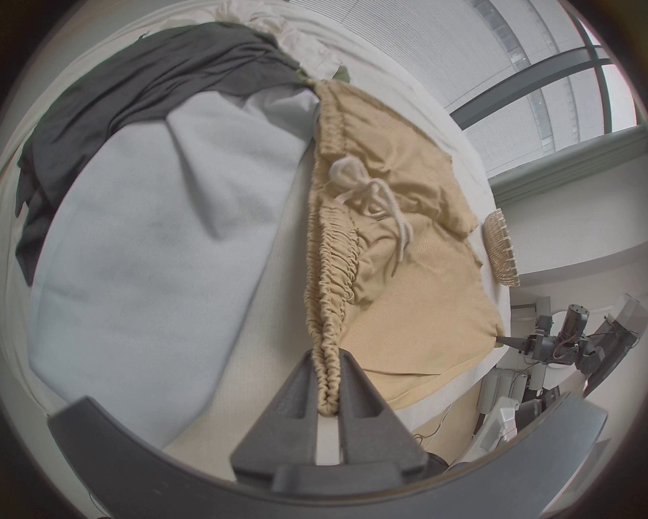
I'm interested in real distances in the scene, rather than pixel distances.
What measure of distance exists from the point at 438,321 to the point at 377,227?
194 mm

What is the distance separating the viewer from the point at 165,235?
0.085 metres

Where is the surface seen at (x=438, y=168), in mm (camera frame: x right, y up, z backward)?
(257, 204, -320)

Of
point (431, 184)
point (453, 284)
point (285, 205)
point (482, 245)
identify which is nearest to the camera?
point (285, 205)

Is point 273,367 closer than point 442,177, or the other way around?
point 273,367

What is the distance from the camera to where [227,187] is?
109mm

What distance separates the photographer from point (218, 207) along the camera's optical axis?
0.355ft

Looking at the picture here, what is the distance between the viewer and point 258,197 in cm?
12.6

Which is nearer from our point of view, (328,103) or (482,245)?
(328,103)

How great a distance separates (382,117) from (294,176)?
0.213 m

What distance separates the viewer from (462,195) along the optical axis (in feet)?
1.202

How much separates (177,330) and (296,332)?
3.38 inches

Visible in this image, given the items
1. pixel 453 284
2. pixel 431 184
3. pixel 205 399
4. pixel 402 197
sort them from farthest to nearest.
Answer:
pixel 453 284 > pixel 431 184 > pixel 402 197 > pixel 205 399

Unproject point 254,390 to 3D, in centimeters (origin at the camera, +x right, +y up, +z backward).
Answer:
(-5.2, -10.0, -10.9)

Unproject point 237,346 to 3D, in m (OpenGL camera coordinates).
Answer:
(-0.061, -0.063, -0.110)

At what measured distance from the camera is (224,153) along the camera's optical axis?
0.108 metres

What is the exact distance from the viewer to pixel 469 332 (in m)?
0.280

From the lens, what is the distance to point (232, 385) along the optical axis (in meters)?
0.102

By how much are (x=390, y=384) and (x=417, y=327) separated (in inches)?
3.22

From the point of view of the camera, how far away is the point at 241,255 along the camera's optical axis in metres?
0.118

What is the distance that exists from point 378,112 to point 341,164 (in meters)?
0.216

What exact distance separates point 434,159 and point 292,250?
1.296 ft

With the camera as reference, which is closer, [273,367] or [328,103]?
[273,367]
